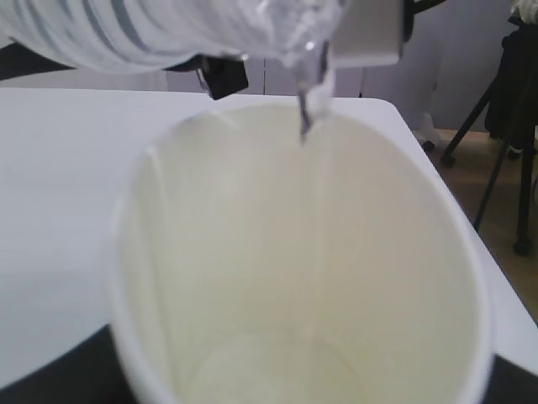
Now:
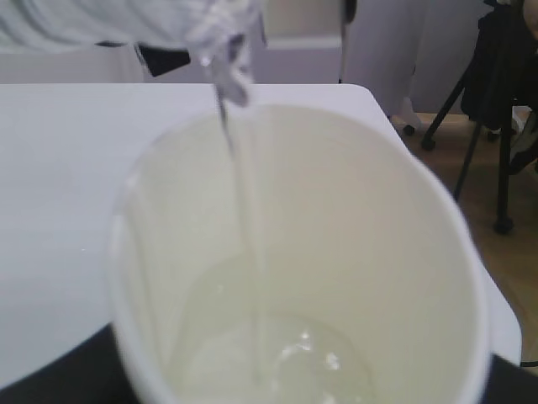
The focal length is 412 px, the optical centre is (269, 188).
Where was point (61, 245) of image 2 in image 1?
[92, 242]
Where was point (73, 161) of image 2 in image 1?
[104, 162]
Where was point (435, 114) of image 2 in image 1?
[455, 130]
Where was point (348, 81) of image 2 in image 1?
[369, 95]
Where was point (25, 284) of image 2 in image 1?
[57, 277]
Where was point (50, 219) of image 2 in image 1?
[81, 216]
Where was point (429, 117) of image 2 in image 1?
[449, 133]
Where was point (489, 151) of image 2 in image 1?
[511, 170]
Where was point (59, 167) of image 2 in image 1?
[90, 167]
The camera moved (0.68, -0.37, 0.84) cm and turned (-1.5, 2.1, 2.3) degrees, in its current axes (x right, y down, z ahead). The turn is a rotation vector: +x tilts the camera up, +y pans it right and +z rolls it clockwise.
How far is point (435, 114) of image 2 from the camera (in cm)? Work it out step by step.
Match in image 1: (455, 130)
Lens distortion: small
Without the rotation = (455, 130) rotated by (1.5, -2.1, -2.3) degrees = (435, 113)
Disparity in y = 113 - 114 = -1 px, too small to triangulate
Depth ≈ 228.2 cm
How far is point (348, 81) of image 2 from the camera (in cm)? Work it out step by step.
Match in image 1: (369, 95)
Lens distortion: small
Without the rotation = (369, 95) rotated by (1.5, -2.1, -2.3) degrees = (350, 81)
Disparity in x = 350 - 348 = 2 px, too small to triangulate
Depth ≈ 200.7 cm
